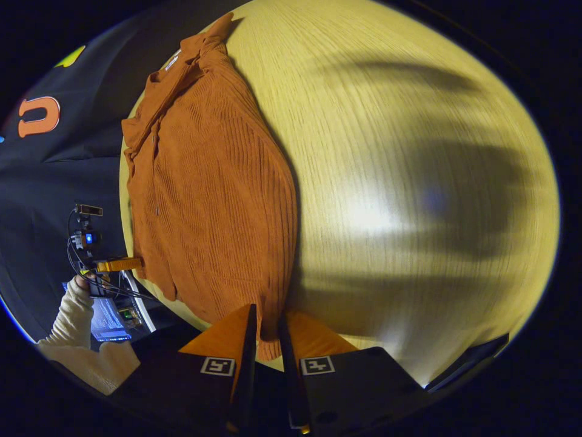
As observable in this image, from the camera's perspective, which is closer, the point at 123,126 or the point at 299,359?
the point at 299,359

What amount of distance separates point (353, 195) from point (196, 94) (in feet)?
0.714

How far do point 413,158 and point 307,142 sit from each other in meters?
0.066

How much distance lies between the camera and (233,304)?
0.156 m

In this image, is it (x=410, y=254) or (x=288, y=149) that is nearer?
(x=410, y=254)

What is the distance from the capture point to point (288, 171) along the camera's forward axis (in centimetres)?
11.8

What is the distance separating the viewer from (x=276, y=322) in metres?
0.118

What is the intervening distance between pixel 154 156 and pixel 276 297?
0.272m

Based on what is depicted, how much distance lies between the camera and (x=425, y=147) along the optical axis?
3.05 inches

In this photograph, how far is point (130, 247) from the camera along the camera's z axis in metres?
0.441

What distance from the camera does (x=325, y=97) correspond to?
4.02 inches

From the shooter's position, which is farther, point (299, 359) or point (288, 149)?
point (288, 149)

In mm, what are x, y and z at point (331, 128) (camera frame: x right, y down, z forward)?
(26, -61, 105)

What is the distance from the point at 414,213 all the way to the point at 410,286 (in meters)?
0.046

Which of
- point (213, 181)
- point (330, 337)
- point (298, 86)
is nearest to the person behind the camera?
point (330, 337)

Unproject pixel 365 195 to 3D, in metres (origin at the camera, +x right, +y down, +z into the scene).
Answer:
(0.041, -0.014, 0.101)

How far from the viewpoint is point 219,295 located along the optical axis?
0.167 meters

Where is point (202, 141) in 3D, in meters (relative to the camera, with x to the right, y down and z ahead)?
(-0.081, -0.085, 0.158)

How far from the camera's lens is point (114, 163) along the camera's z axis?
618mm

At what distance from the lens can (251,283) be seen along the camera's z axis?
0.461 ft

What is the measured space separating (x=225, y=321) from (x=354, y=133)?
150 mm

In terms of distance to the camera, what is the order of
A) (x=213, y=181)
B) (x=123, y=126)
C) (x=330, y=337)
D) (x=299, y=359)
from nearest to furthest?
(x=299, y=359) < (x=330, y=337) < (x=213, y=181) < (x=123, y=126)

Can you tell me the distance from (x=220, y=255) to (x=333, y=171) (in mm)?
119
